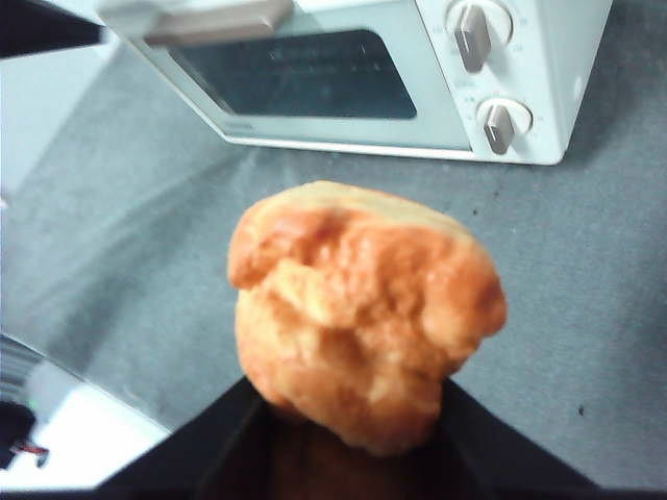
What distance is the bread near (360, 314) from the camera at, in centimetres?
7.7 centimetres.
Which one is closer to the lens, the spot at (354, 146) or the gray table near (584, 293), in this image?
The gray table near (584, 293).
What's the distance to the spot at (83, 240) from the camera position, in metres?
0.627 metres.
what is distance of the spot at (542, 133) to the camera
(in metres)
0.316 metres.
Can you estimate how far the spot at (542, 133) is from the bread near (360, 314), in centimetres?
28.6 centimetres.
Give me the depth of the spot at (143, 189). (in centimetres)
61.8 centimetres.
